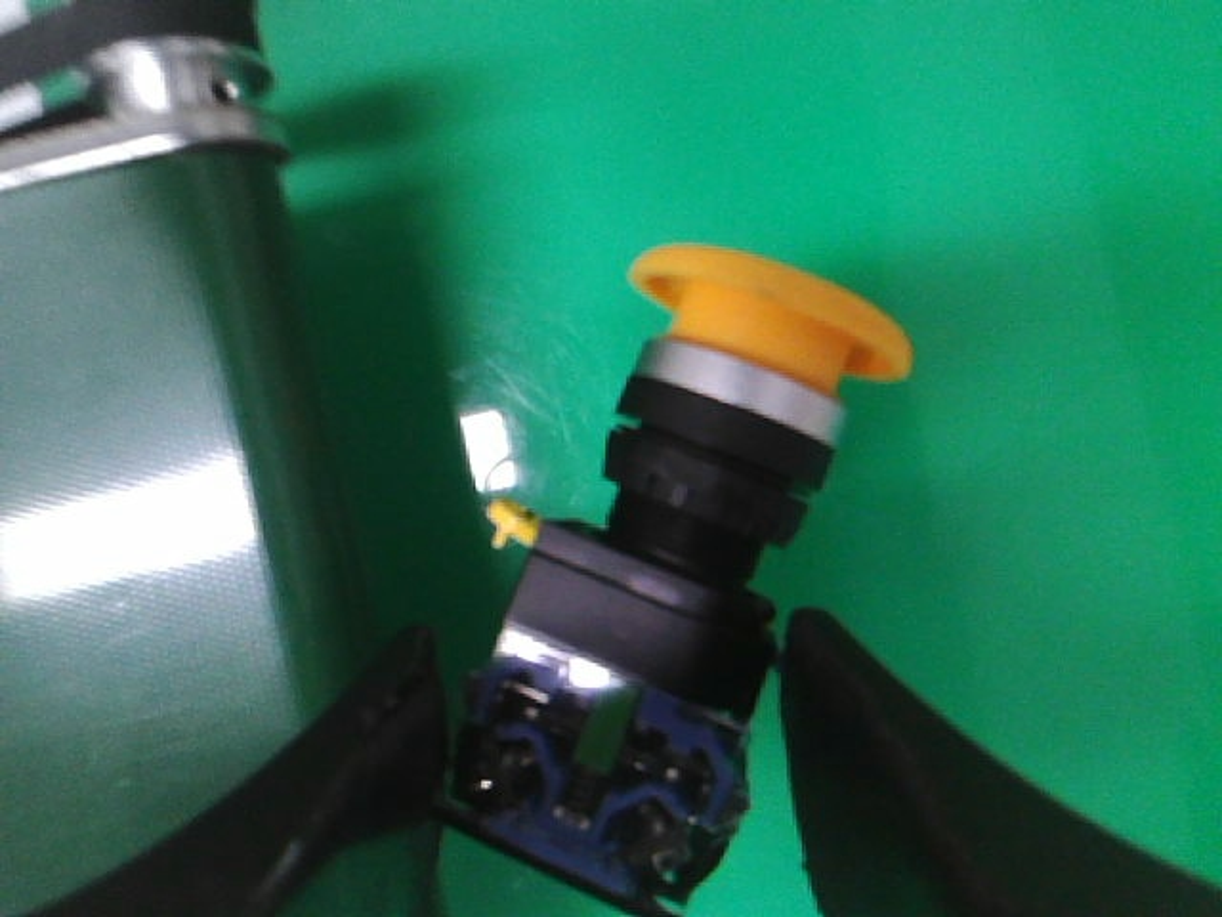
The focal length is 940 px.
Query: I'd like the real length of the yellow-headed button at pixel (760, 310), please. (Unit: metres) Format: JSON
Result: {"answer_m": 0.04}
